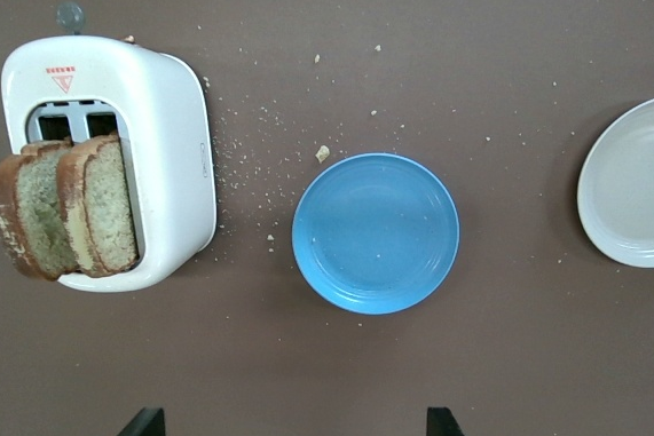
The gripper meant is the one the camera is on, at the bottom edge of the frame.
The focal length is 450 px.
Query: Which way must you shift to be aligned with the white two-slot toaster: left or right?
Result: Left.
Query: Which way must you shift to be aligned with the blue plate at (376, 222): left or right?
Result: Right.
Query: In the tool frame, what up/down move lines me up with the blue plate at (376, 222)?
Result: Up: 6.2 cm.
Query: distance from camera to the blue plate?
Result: About 54.2 cm.
